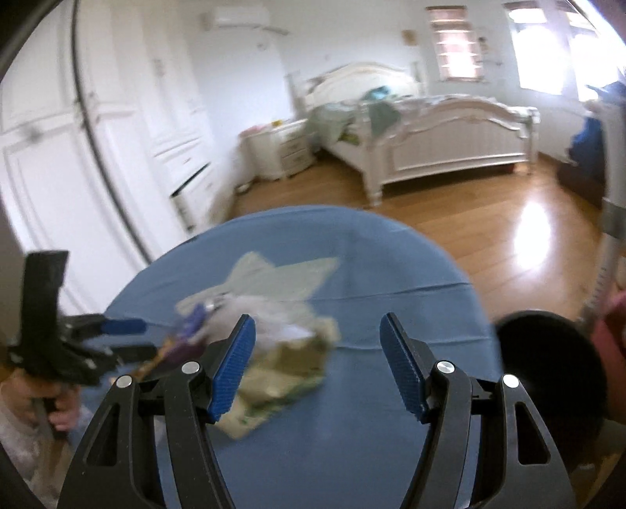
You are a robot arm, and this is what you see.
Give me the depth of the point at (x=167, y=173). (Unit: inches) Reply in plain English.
From the lens, the point at (x=167, y=173) is about 41.2 inches away.
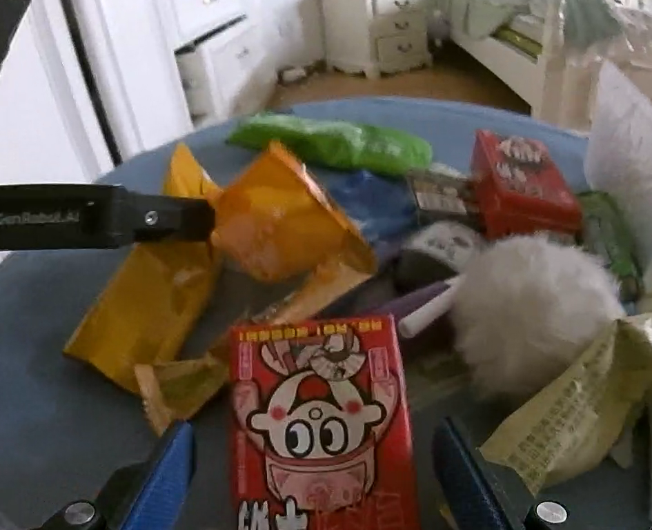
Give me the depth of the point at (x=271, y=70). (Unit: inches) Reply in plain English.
From the lens, the point at (x=271, y=70) is about 89.5 inches away.
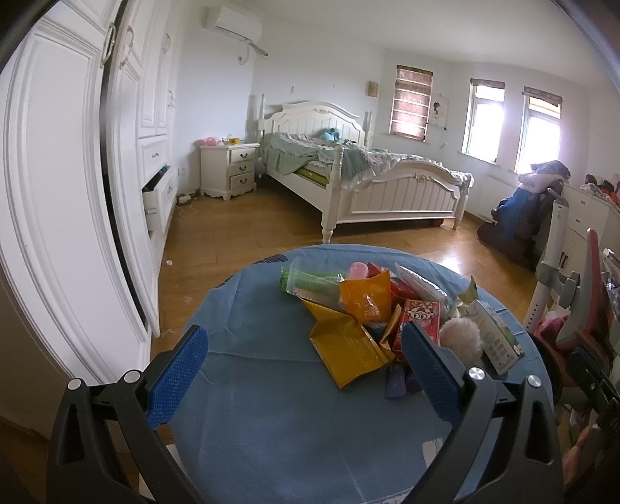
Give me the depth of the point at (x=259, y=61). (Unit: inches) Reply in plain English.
From the lens, the point at (x=259, y=61) is about 93.4 inches away.
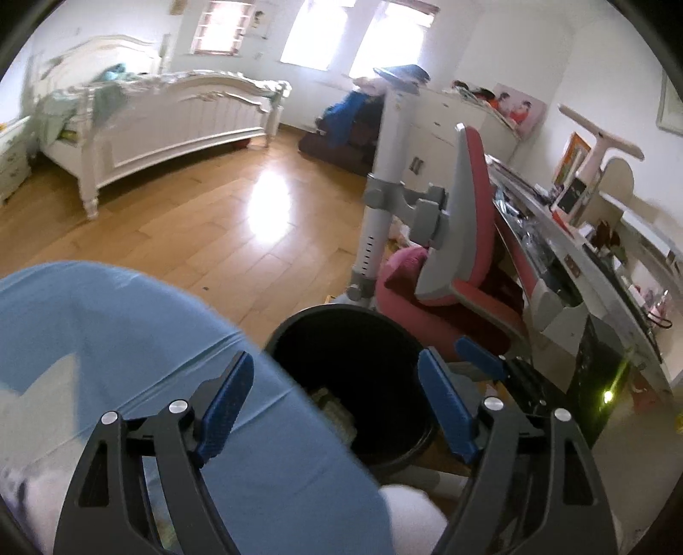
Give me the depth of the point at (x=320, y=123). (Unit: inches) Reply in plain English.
From the lens, the point at (x=320, y=123) is about 88.5 inches away.
